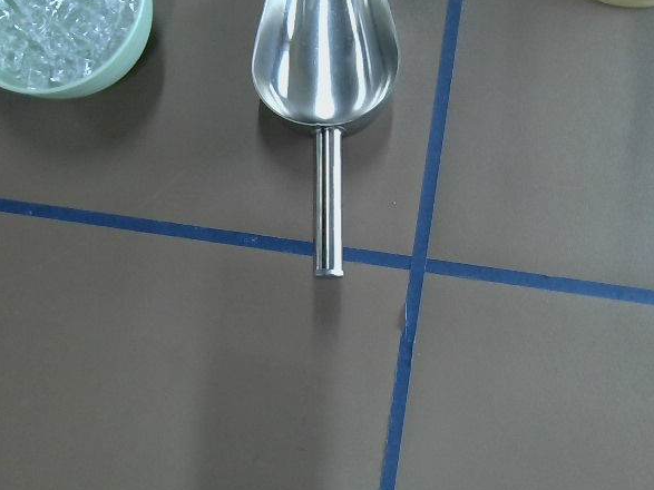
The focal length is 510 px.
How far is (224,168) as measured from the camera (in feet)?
1.235

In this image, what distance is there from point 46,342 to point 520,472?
0.345 meters

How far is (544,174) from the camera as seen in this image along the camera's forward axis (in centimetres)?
35.8

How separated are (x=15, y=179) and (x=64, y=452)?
203 mm

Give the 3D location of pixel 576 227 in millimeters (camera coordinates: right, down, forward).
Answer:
(173, -12, 354)

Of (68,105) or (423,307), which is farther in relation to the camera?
(68,105)

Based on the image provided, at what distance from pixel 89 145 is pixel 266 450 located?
0.256m

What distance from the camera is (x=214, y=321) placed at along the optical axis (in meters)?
0.368

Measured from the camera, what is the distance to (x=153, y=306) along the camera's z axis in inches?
14.65

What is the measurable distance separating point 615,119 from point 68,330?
41.7 cm

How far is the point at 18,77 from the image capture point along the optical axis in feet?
1.149

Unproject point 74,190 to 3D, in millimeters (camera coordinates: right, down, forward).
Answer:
(-187, -40, 383)

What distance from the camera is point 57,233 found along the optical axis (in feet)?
1.253

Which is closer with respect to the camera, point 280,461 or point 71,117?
point 280,461

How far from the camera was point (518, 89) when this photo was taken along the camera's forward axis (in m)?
0.364

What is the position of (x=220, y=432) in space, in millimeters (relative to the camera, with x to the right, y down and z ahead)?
(-75, 131, 361)

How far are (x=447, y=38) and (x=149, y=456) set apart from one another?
36.5 centimetres

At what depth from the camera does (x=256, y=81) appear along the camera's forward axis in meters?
0.338

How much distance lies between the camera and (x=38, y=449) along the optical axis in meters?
0.370

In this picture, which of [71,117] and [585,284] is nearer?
[585,284]

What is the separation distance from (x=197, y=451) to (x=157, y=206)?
17.6 cm
